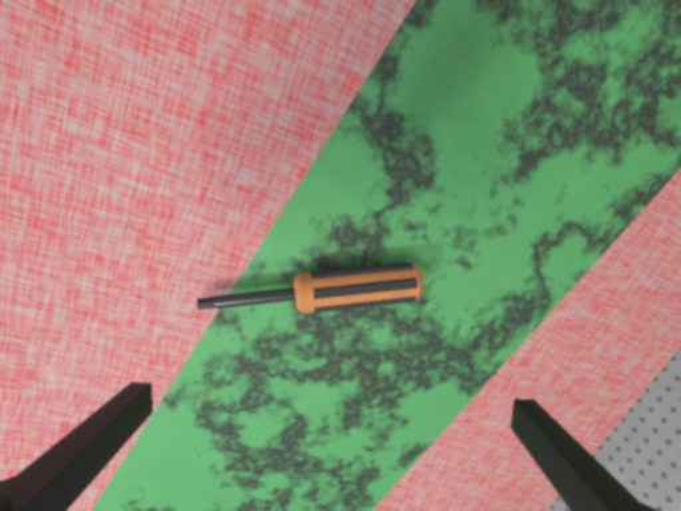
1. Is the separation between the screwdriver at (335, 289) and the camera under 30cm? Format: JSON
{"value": true}
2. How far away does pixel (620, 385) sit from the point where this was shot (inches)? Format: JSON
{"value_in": 13}
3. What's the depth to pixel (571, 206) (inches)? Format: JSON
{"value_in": 10}
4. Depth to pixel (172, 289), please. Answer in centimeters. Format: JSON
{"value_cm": 22}
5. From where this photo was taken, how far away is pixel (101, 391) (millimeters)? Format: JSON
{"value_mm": 236}
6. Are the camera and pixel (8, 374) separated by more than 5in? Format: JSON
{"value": true}
